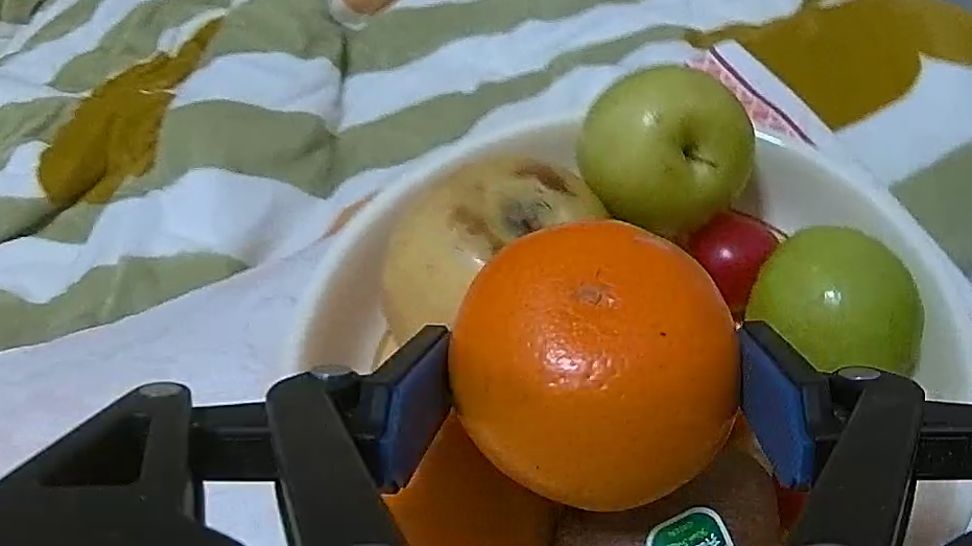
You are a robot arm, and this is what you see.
Q1. To pick up the larger round orange located at (592, 338), how wide is it across (cm)?
A1. roughly 5 centimetres

Q2. So which is further, the bowl located at (795, 187) or the larger round orange located at (592, 338)?
A2. the bowl

